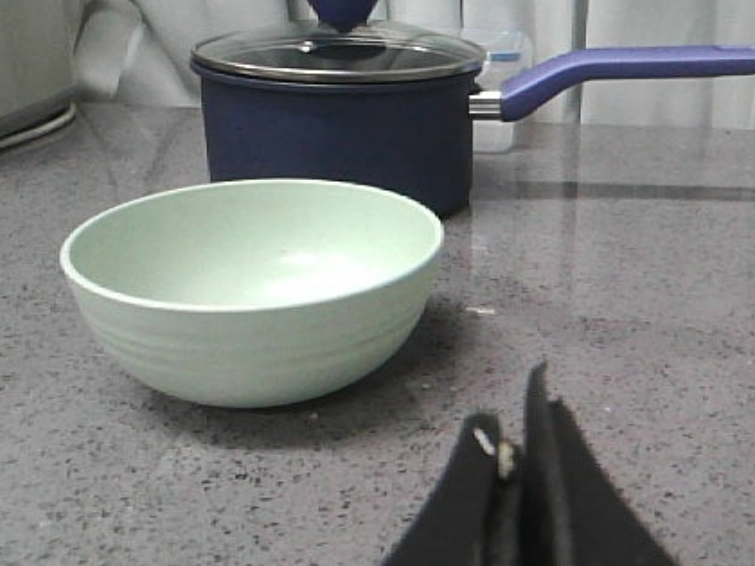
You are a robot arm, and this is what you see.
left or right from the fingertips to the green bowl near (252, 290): left
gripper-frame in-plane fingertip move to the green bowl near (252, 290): left 0.114 meters / down 0.087 meters
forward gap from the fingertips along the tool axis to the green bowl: 0.255 meters
